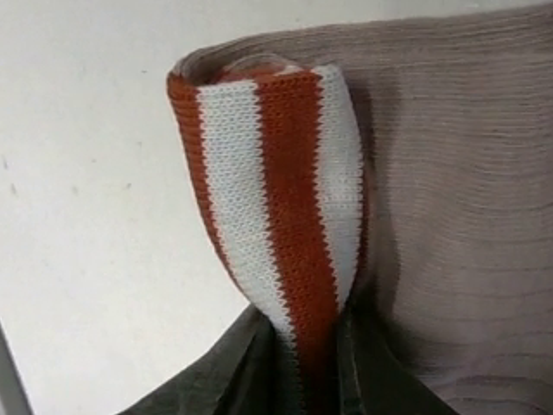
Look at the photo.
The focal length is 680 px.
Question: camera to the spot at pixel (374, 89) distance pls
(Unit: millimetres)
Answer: 130 millimetres, roughly.

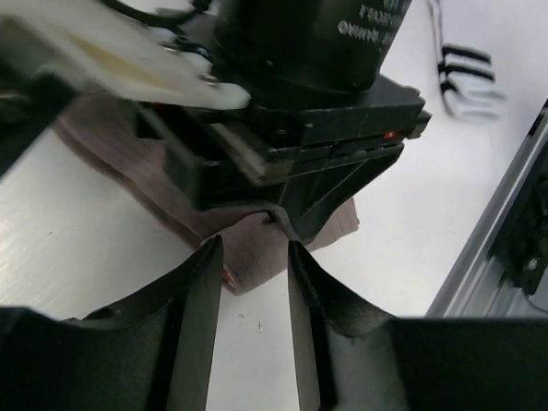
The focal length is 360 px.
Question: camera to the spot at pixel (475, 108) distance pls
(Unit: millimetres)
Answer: 323 millimetres, roughly.

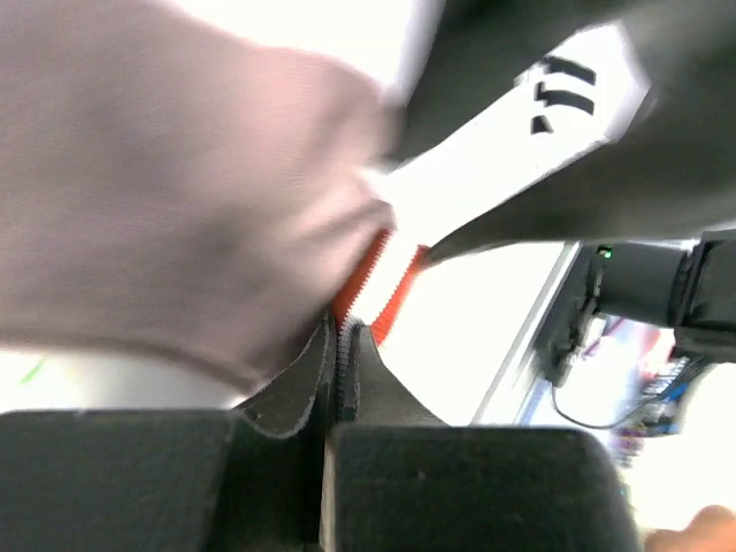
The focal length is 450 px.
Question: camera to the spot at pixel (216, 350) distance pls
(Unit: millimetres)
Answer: 137 millimetres, roughly.

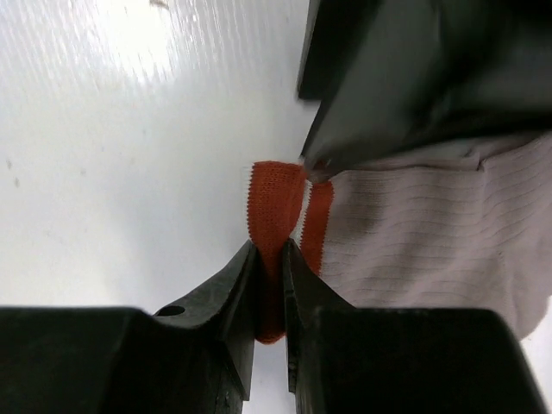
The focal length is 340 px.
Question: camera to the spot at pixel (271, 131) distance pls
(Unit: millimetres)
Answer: 142 millimetres, roughly.

